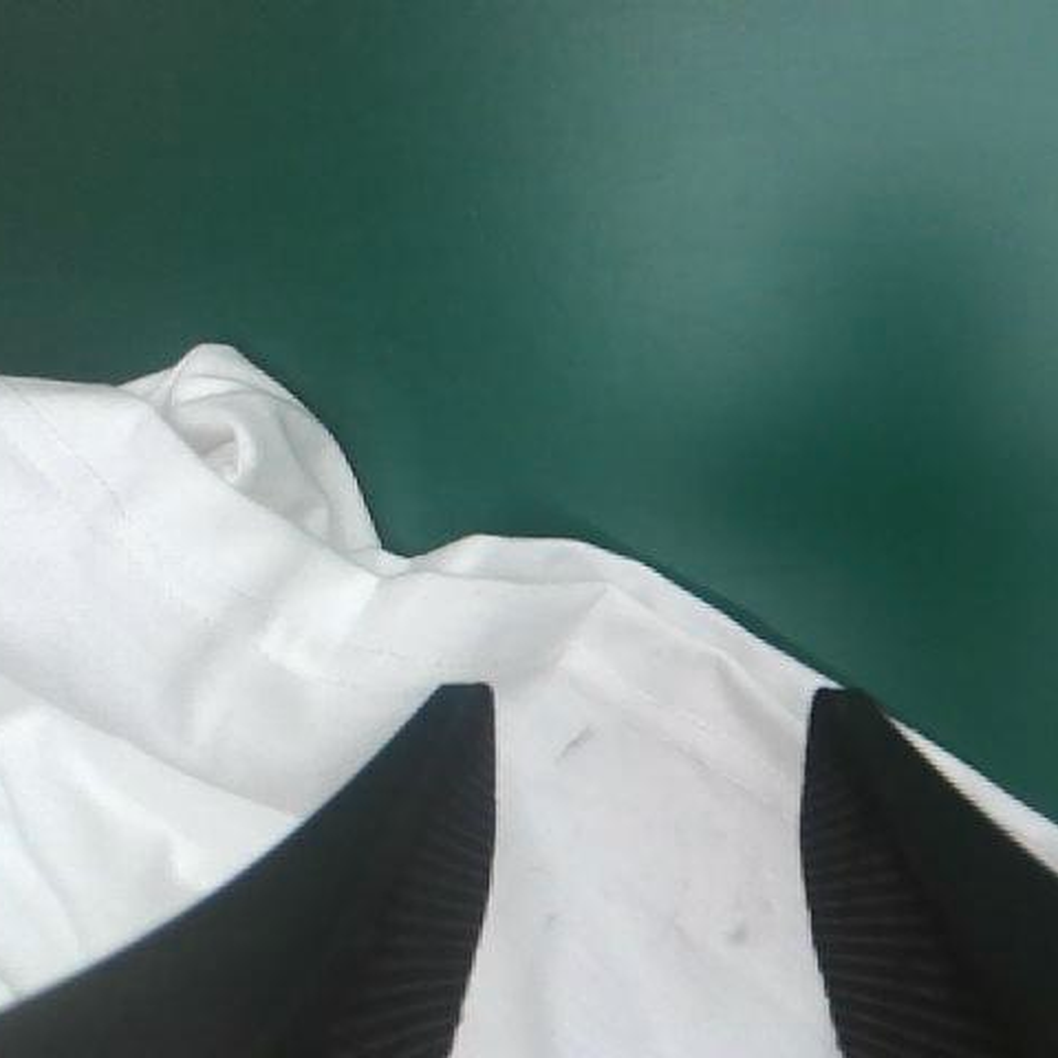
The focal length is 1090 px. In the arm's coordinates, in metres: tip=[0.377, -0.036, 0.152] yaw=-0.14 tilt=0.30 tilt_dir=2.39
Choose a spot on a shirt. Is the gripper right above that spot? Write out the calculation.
Shirt: pixel (155, 642)
Where the gripper would land: (747, 580)
Offset right in the picture: about -0.117 m
Offset up in the picture: about -0.022 m
Picture right, in the arm's axes = (cos(yaw), sin(yaw)) = (cos(-0.14), sin(-0.14)) = (0.990, -0.140)
Picture up, in the arm's axes = (-sin(yaw), cos(yaw)) = (0.140, 0.990)
Move = offset right * picture right + offset up * picture up = -0.117 * (0.990, -0.140) + (-0.022) * (0.140, 0.990) = (-0.119, -0.005) m
New position = tip + move = (0.377, -0.036) + (-0.119, -0.005) = (0.258, -0.041) m
Length of the move = sqrt((-0.119)^2 + (-0.005)^2) = 0.119 m
Lined up (within 0.02 m)? 0.119 >= 0.02, so no
